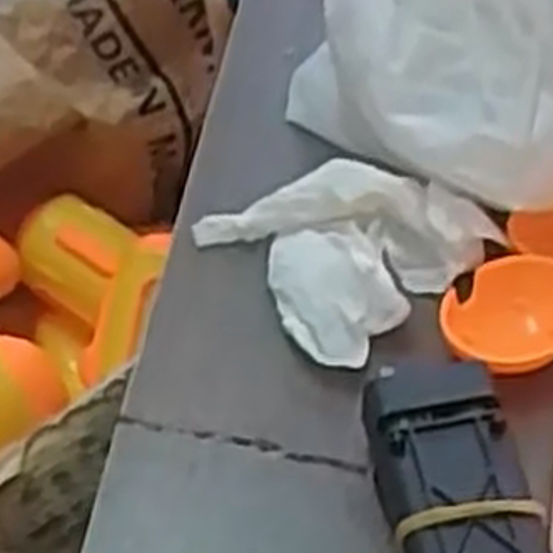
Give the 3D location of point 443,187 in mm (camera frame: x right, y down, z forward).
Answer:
(48, -25, 382)

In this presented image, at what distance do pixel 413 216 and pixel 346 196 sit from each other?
0.020 metres

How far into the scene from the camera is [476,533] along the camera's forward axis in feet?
0.952

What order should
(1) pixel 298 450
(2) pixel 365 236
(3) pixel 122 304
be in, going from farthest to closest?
1. (3) pixel 122 304
2. (2) pixel 365 236
3. (1) pixel 298 450

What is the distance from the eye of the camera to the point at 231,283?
0.387 meters

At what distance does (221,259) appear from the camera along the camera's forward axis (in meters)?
0.393

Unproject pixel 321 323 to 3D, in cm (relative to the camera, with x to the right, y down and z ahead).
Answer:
(1.2, 1.3, 36.2)

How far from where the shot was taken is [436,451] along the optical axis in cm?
30.9

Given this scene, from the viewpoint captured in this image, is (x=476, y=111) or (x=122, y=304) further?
(x=122, y=304)

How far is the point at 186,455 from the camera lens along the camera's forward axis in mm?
339

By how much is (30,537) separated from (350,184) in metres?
0.164

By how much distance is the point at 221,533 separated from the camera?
0.321 meters

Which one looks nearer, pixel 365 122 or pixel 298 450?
pixel 298 450

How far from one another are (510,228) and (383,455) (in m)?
0.100

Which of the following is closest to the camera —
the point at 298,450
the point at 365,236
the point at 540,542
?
the point at 540,542

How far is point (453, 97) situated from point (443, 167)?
23mm

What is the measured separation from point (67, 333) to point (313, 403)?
16.73 inches

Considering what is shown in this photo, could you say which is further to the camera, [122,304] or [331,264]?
[122,304]

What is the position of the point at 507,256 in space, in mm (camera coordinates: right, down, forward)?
(64, -5, 368)

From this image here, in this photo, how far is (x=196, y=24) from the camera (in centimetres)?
75.9

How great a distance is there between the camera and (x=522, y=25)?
401 mm

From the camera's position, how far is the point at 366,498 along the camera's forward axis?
0.330m
